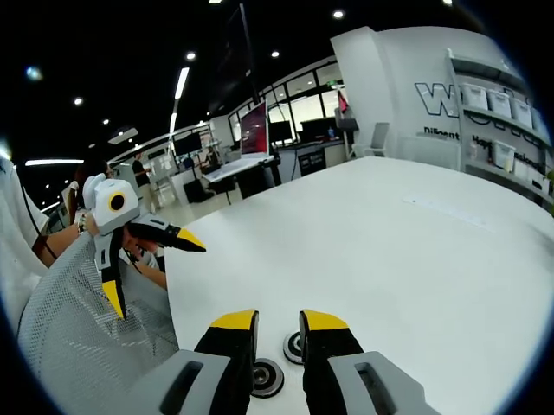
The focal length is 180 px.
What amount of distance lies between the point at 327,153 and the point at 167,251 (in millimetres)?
2289

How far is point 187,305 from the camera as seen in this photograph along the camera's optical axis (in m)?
0.24

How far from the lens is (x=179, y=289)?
278 millimetres

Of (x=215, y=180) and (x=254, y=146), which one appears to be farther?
(x=254, y=146)

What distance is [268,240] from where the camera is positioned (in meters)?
0.38

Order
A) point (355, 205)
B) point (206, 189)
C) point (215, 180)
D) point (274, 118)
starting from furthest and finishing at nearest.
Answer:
point (274, 118), point (206, 189), point (215, 180), point (355, 205)

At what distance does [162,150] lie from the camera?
4427mm

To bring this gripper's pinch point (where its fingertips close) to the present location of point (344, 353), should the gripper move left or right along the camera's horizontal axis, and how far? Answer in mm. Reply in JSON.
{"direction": "right", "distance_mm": 23}

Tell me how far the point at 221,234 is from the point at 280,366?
13.54 inches

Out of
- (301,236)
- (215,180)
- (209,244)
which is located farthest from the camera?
(215,180)

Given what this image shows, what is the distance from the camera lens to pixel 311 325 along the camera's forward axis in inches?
3.31

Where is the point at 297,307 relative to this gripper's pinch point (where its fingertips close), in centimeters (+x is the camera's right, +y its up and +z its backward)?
(1.9, -5.0, -9.2)

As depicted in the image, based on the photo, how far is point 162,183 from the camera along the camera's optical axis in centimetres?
411.3

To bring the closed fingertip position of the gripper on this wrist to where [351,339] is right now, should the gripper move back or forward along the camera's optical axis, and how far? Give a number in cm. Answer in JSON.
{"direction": "back", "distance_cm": 5.9}

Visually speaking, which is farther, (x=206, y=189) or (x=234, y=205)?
(x=206, y=189)

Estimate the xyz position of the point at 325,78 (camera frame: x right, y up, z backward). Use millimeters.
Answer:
(902, 2806, -2718)

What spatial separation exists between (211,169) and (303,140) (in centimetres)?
184.5

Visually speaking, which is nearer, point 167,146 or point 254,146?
point 254,146

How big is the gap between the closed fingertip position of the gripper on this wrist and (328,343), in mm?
62

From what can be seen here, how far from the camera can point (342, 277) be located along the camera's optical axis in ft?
0.81

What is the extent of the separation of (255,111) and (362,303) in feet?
2.55

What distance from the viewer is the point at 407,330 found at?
14.3cm

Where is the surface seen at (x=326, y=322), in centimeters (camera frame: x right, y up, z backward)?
(2.5, -5.4, -8.3)

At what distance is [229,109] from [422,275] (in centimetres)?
585.1

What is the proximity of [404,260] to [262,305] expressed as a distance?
0.23 m

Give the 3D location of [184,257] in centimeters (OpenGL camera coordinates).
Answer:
(-21.3, -8.3, -37.1)

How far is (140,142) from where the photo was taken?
4021 millimetres
